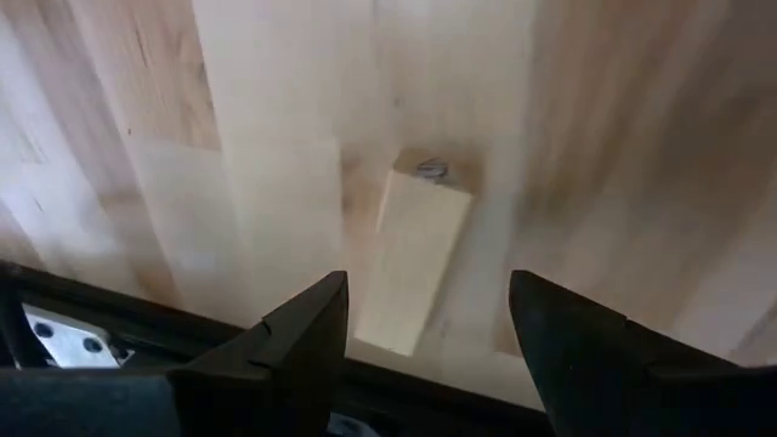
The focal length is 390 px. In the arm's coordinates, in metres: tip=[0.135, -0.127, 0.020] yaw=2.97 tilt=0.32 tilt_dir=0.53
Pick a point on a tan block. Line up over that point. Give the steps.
Tan block: at (413, 262)
Spot straight below the gripper: (437, 257)
Offset right in the picture ~ -0.008 m
Offset up in the picture ~ -0.003 m
Picture right, in the arm's axes = (cos(yaw), sin(yaw)) = (cos(2.97), sin(2.97)) = (-0.985, 0.171)
Picture up, in the arm's axes = (-sin(yaw), cos(yaw)) = (-0.171, -0.985)
Move = offset right * picture right + offset up * picture up = -0.008 * (-0.985, 0.171) + (-0.003) * (-0.171, -0.985) = (0.008, 0.002) m
Goal = tip + move = (0.135, -0.127) + (0.008, 0.002) = (0.143, -0.125) m
Distance to move = sqrt(0.008**2 + 0.002**2) = 0.008 m
Already lined up (within 0.02 m)? 0.008 < 0.02, so yes
